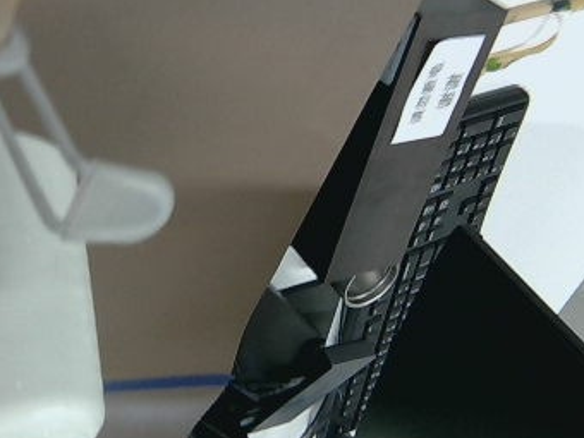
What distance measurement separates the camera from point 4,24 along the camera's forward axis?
0.113 metres

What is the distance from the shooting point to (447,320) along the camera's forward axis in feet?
1.823

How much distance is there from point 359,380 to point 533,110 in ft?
1.083

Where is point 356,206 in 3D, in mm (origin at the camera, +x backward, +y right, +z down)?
(-585, 46, -9)

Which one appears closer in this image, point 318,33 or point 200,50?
point 200,50

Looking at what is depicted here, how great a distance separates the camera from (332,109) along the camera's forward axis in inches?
17.46

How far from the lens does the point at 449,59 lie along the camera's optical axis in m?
0.535

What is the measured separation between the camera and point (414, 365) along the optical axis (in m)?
0.591

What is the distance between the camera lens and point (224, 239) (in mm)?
466

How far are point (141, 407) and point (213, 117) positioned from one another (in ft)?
0.743

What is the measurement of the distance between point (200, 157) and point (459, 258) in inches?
8.29

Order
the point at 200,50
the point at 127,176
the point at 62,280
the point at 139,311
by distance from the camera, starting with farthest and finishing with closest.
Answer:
the point at 139,311 > the point at 200,50 > the point at 62,280 > the point at 127,176

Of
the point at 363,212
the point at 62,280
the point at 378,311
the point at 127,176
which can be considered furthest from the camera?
the point at 378,311

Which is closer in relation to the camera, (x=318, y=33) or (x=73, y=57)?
(x=73, y=57)

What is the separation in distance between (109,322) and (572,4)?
0.469 metres

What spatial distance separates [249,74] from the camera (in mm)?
393

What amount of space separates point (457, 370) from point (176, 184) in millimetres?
251

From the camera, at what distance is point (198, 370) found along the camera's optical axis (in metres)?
0.538

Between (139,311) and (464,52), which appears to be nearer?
(139,311)

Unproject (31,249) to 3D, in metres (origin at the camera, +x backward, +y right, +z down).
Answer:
(-0.206, -0.069, 0.008)

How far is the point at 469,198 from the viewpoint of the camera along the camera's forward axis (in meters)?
0.770

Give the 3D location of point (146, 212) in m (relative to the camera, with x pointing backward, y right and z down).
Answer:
(-0.179, -0.033, -0.001)

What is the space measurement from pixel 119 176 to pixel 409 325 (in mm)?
442
